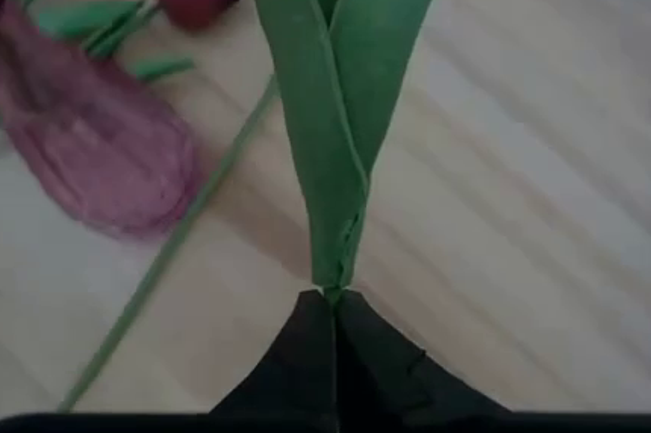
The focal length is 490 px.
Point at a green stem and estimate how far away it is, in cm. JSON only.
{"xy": [94, 367], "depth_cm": 23.0}
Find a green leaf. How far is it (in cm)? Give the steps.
Position in the image: (333, 180)
Endpoints: (287, 122), (344, 110)
Size in pixels = sqrt((344 - 287)^2 + (122 - 110)^2) = 58 px
Real size: about 1.2 cm
Depth = focal length * real size / size in pixels = 490 * 1.2 / 58 = 10.1 cm
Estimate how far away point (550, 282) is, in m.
0.230
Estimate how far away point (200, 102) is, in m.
0.253
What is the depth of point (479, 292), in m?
0.230
